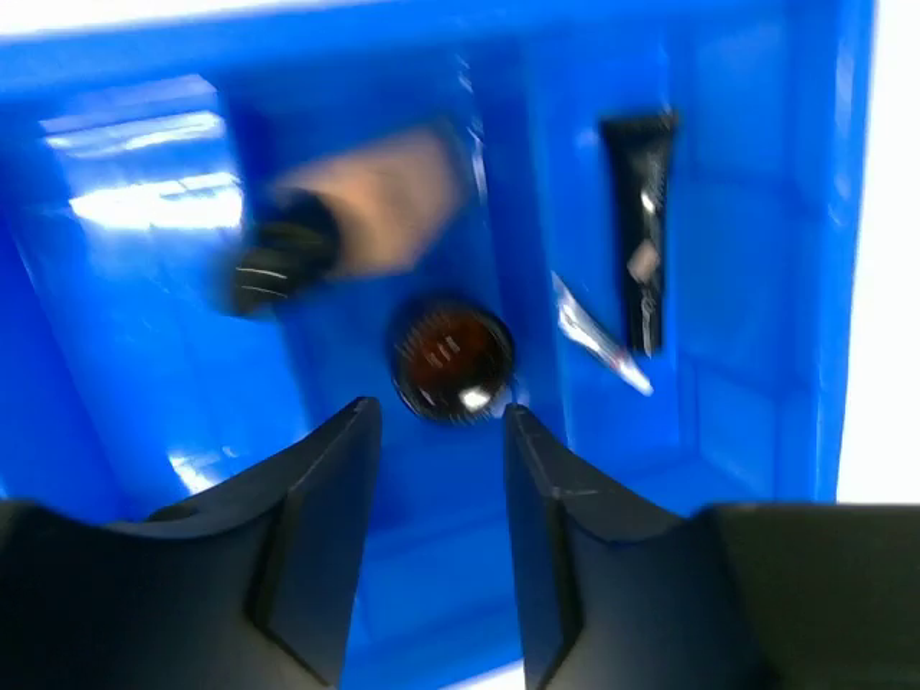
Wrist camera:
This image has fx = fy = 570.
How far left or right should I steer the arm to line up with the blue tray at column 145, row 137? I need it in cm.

It comes to 10.0 cm left.

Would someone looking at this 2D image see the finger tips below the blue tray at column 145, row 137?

Yes.

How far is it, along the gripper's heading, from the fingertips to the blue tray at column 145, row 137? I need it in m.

0.091 m ahead.

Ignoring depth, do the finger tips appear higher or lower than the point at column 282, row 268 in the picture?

In the picture, the finger tips appear lower than the point at column 282, row 268.

